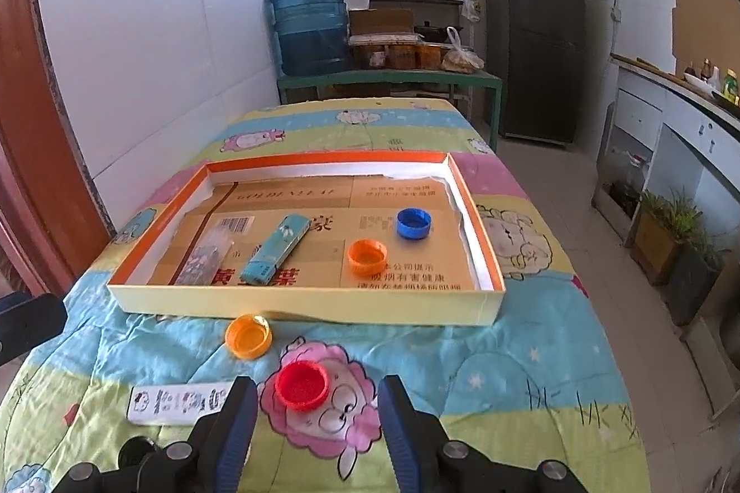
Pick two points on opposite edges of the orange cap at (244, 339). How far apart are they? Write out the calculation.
Actual size ~ 3.1 cm
Endpoints: (231, 351), (266, 321)
Apparent size = sqrt((266 - 231)**2 + (351 - 321)**2) = 46 px
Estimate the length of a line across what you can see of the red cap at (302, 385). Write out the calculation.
Actual size ~ 3.1 cm
Endpoints: (275, 385), (329, 385)
Apparent size = 329 - 275 = 54 px
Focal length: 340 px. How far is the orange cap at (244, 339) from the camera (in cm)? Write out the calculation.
Distance = focal length * actual size / apparent size = 340 * 3.1 / 46 = 22.9 cm
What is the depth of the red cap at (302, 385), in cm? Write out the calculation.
Distance = focal length * actual size / apparent size = 340 * 3.1 / 54 = 19.5 cm
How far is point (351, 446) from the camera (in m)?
0.170
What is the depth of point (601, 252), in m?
0.993
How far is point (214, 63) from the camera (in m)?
0.595
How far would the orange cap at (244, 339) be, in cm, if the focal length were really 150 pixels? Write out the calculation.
Distance = focal length * actual size / apparent size = 150 * 3.1 / 46 = 10.1 cm
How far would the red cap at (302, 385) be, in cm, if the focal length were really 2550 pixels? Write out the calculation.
Distance = focal length * actual size / apparent size = 2550 * 3.1 / 54 = 146.4 cm
